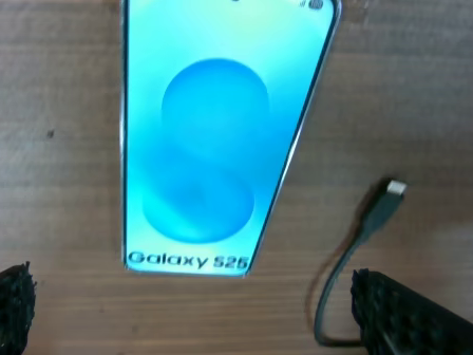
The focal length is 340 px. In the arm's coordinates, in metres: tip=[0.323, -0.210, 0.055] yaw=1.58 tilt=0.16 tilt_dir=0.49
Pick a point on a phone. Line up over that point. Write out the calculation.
Phone: at (226, 36)
Spot straight below the gripper: (188, 165)
Error right in the picture ≈ 0.013 m
Error up in the picture ≈ 0.053 m
Picture right, in the arm's axes = (cos(yaw), sin(yaw)) = (cos(1.58), sin(1.58)) = (-0.009, 1.000)
Picture up, in the arm's axes = (-sin(yaw), cos(yaw)) = (-1.000, -0.009)
Move = error right × picture right + error up × picture up = 0.013 × (-0.009, 1.000) + 0.053 × (-1.000, -0.009) = (-0.053, 0.013) m
New position = tip + move = (0.323, -0.210) + (-0.053, 0.013) = (0.270, -0.197) m
Length of the move = √((-0.053)² + 0.013²) = 0.055 m
Lined up to begin with (within 0.02 m)? 0.055 ≥ 0.02, so no
